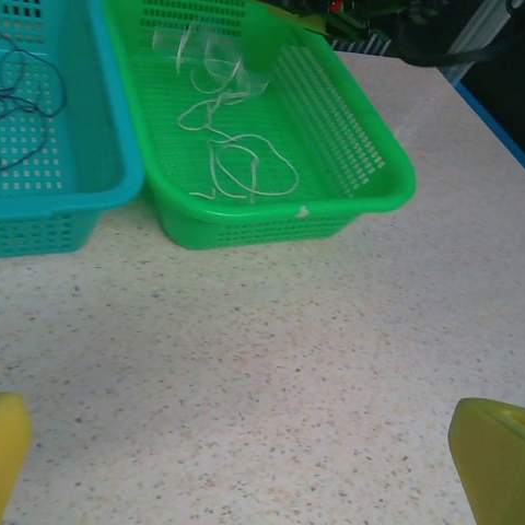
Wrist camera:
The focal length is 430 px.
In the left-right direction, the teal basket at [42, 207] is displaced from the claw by five inches left.
